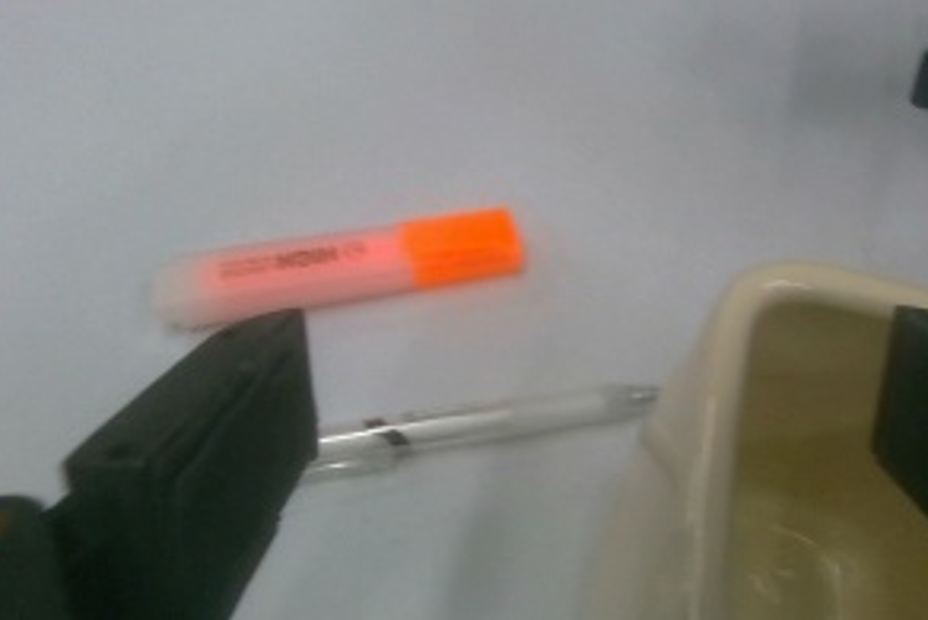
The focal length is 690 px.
Question: Planning a pinch grasp on the highlighter: how wide is it?
Options: 2 cm | 5 cm | 1 cm
Answer: 2 cm

Question: What's the spatial distance between the pen at column 367, row 446 and the highlighter at column 230, row 284?
Options: 27 cm | 14 cm | 7 cm
Answer: 7 cm

Question: please estimate depth for the highlighter
Options: 22 cm | 8 cm | 37 cm | 13 cm
Answer: 22 cm

Question: Compute the real length of the highlighter.
Options: 12 cm | 6 cm
Answer: 12 cm

